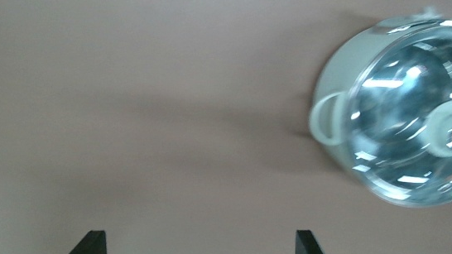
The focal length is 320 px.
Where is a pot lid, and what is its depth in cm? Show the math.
Pixel: (415, 124)
Edge pixels: (414, 31), (414, 204)
Size in the image = 204 - 31 = 173 px
Real size ≈ 23.1 cm
Distance from the camera = focal length * real size / size in the image = 320 * 23.1 / 173 = 42.7 cm
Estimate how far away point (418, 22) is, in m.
0.392
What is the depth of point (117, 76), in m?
0.508
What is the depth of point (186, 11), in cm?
48.8
